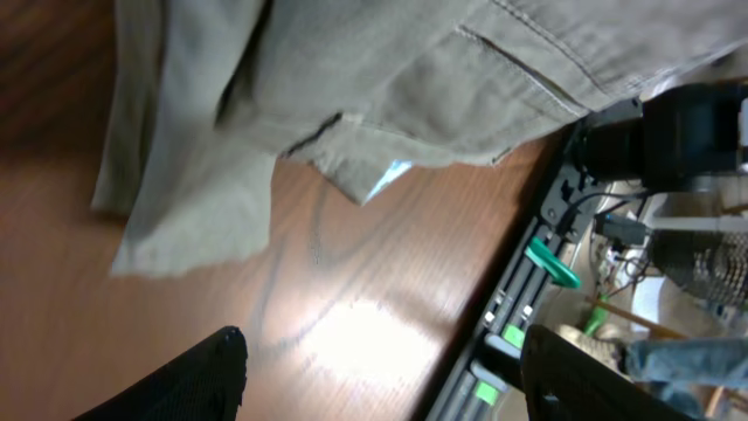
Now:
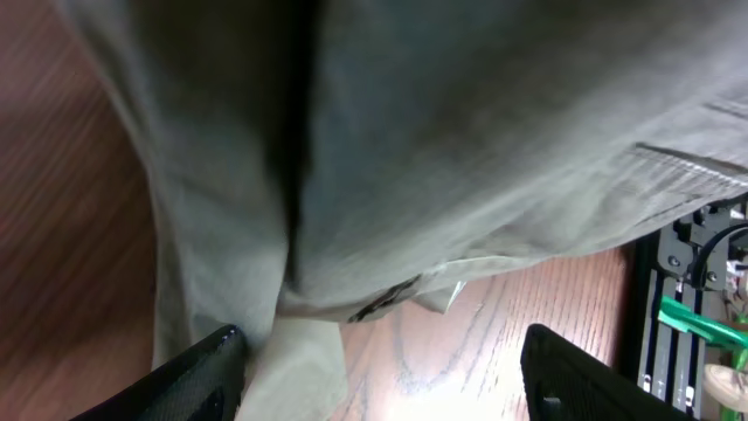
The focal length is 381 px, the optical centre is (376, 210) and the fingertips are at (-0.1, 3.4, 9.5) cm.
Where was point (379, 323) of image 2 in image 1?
[304, 199]
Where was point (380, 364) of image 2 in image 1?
[297, 233]
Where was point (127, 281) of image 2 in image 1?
[74, 103]
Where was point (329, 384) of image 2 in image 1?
[252, 229]
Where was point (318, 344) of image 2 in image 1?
[249, 191]
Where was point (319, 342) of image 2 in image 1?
[251, 189]
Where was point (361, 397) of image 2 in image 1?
[276, 254]
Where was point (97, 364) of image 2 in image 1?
[27, 175]
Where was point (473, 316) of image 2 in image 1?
[385, 215]
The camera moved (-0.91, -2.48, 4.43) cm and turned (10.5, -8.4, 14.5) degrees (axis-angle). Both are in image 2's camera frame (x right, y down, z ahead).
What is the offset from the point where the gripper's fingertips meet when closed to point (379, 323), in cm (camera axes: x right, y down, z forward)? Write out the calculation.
In image 1: (304, 199)
Lens distortion: small
Corrected for the turn = (304, 199) rotated by (-10.5, 8.4, -14.5) degrees = (368, 280)
Shift in y = 280 - 323 = -43 px
Pixels from centre = 280 - 210 = 70 px
Depth = (focal length × move down - pixels from centre × move ahead) / shift = (381 × (-2.48) - 70 × 4.43) / (-43) = (-944.88 - 310.1) / (-43) = -1254.98 / (-43) = 29.2 cm
Right of the camera = (x - centre x) × depth / focal length = (379 - 376) × 29.2 / 381 = 0.2 cm
Down from the camera = (y - centre y) × depth / focal length = (323 - 210) × 29.2 / 381 = 8.7 cm
Offset = (right, down, depth) - fingertips = (0.2, 8.7, 29.2) - (-0.1, 3.4, 9.5) = (0.3, 5.3, 19.7) cm
Between the fingers? no
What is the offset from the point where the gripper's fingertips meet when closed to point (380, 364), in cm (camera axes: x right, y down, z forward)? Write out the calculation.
In image 1: (297, 233)
Lens distortion: small
Corrected for the turn = (297, 233) rotated by (-10.5, 8.4, -14.5) degrees = (369, 315)
Shift in y = 315 - 364 = -49 px
Pixels from centre = 315 - 210 = 105 px
Depth = (focal length × move down - pixels from centre × move ahead) / shift = (381 × (-2.48) - 105 × 4.43) / (-49) = (-944.88 - 465.15) / (-49) = -1410.03 / (-49) = 28.8 cm
Right of the camera = (x - centre x) × depth / focal length = (380 - 376) × 28.8 / 381 = 0.3 cm
Down from the camera = (y - centre y) × depth / focal length = (364 - 210) × 28.8 / 381 = 11.6 cm
Offset = (right, down, depth) - fingertips = (0.3, 11.6, 28.8) - (-0.1, 3.4, 9.5) = (0.4, 8.2, 19.3) cm
Between the fingers? no
